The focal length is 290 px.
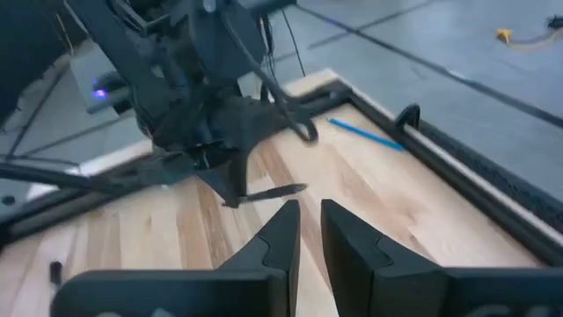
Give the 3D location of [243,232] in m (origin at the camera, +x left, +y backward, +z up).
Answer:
(0.059, -0.435, -0.109)

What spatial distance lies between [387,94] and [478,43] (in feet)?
3.331

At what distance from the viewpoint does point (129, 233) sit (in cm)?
48.0

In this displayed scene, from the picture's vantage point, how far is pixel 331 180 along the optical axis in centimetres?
47.3

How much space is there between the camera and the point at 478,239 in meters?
0.353

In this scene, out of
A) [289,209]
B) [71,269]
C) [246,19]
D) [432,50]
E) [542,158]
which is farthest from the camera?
[432,50]

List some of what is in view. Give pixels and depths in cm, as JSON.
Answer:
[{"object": "blue pencil", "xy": [365, 135], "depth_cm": 53.2}]

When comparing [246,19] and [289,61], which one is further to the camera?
[289,61]

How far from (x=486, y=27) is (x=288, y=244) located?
10.788ft

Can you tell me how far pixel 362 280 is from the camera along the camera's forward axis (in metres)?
0.065

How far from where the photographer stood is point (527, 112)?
5.547 ft

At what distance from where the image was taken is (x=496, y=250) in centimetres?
33.8

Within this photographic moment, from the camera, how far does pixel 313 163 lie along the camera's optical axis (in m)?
0.512

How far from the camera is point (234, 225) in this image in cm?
44.7

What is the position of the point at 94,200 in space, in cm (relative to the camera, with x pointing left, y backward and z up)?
(35.7, -54.1, -7.6)

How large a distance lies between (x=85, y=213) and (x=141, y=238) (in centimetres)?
16.2

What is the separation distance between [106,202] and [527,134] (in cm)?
199.8

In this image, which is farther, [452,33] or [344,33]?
[344,33]
